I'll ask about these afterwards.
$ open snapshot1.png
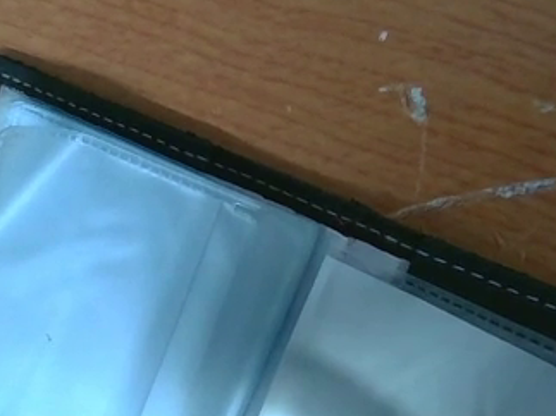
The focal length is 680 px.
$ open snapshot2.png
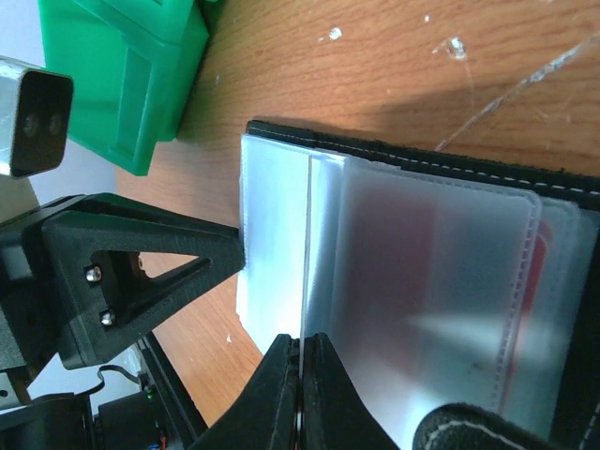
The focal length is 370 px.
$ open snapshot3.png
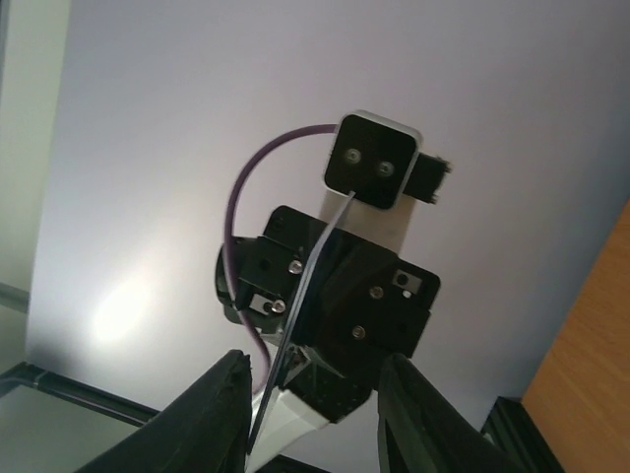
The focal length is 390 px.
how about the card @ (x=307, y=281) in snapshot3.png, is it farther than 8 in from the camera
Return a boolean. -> false
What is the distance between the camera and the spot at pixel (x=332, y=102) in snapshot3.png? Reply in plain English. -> The depth is 24.3 in.
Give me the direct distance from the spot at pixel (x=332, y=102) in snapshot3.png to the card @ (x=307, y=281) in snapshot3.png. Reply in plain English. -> Approximately 20.7 in.
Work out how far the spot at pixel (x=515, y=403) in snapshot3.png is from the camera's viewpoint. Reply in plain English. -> 25.2 in or so.
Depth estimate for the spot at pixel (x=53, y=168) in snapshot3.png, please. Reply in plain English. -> Depth: 28.2 in.
